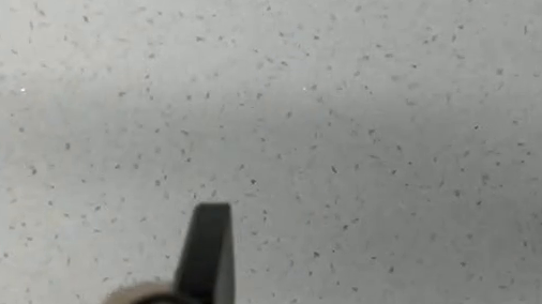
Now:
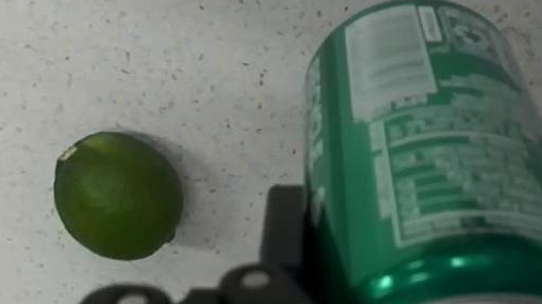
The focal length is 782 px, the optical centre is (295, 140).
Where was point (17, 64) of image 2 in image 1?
out of view
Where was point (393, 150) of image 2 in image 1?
out of view
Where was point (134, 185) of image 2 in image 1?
out of view
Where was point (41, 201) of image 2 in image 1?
out of view
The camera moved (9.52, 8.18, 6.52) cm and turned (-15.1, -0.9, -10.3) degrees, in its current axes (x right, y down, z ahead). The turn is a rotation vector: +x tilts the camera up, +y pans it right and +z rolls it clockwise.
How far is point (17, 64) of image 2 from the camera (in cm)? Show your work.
Same point in image 1: out of view, so can't triangulate
Depth by eye ~ 38.4 cm
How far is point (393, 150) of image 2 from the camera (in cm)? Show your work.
Same point in image 1: out of view, so can't triangulate
Depth by eye ~ 14.6 cm
